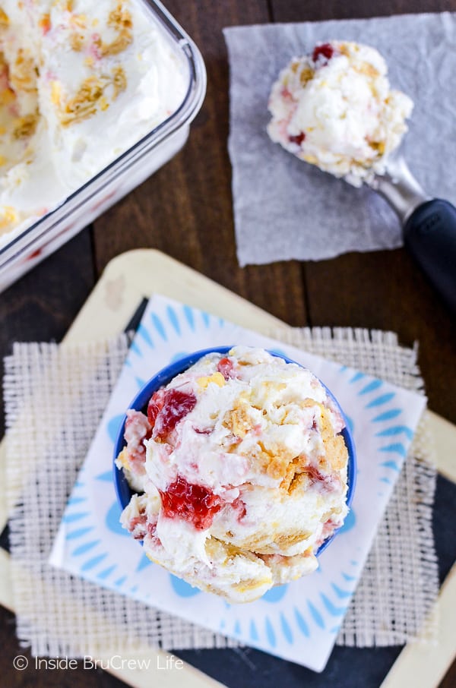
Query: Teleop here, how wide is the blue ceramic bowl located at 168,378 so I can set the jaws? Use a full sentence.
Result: The blue ceramic bowl located at 168,378 has a width of 9.2 cm.
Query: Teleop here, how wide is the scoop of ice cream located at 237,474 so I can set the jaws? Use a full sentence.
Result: The scoop of ice cream located at 237,474 has a width of 8.2 cm.
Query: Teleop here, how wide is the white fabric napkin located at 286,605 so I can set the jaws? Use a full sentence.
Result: The white fabric napkin located at 286,605 has a width of 13.4 cm.
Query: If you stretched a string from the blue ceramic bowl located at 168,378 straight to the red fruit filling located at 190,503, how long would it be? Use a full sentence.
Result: The red fruit filling located at 190,503 lies at a distance from the blue ceramic bowl located at 168,378 of about 6.8 cm.
